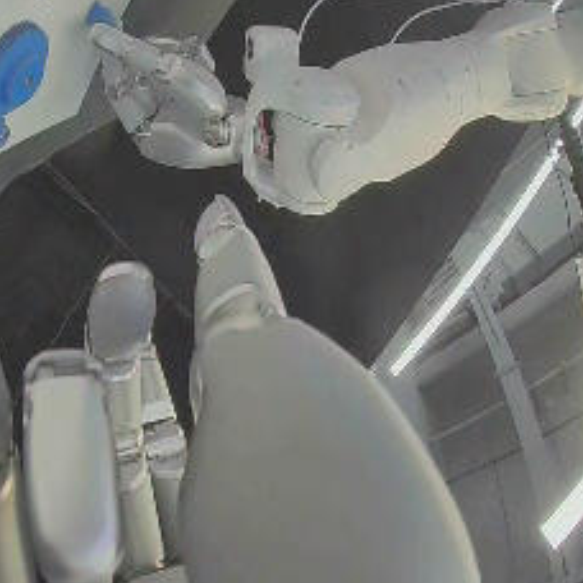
So which is further, the point at [349, 267] or the blue disc seen at [16, 65]? Answer in a sentence.
=> Of the two, the point at [349, 267] and the blue disc seen at [16, 65], the farther is the point at [349, 267].
Out of the point at [441, 208] and the point at [106, 11], which is closer in? Answer in a sentence.
=> Of the point at [441, 208] and the point at [106, 11], the lower depth value goes to the point at [106, 11].
Checking: how far is the point at [420, 279] from the blue disc seen at [16, 65]? Answer in a sentence.
=> Between the point at [420, 279] and the blue disc seen at [16, 65], the distance is 137.8 centimeters.
How far does the camera sit from the point at [177, 19]? Answer in a sentence.
=> The z-distance from the camera to the point at [177, 19] is 44.8 centimeters.
What depth would a depth sensor at the camera report for the point at [90, 205]? Answer in a sentence.
=> Along the camera's viewing axis, the point at [90, 205] is 73.2 centimeters out.
